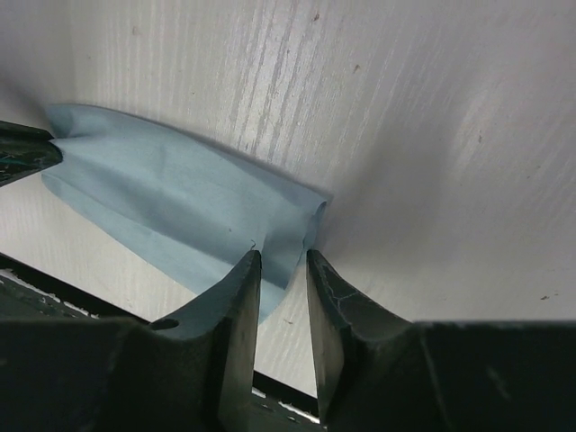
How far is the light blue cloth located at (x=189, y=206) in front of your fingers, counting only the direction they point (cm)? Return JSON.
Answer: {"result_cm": 2.2}
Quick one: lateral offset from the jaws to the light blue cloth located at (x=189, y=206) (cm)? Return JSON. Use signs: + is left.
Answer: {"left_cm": 4.2}
